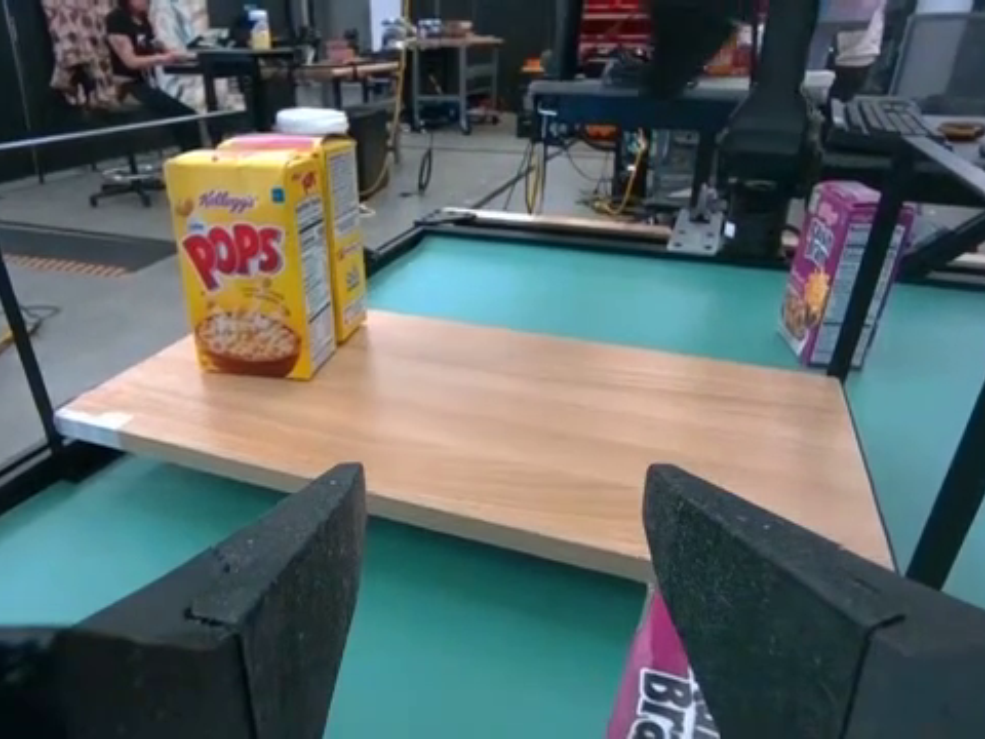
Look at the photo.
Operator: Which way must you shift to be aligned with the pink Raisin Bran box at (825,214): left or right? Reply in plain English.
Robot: In the photo, the pink Raisin Bran box at (825,214) is found to the right of the gripper.
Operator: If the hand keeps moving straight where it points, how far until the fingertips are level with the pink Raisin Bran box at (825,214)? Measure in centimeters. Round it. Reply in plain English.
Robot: For the fingertips to be even with the pink Raisin Bran box at (825,214), the arm must advance 37 centimetres.
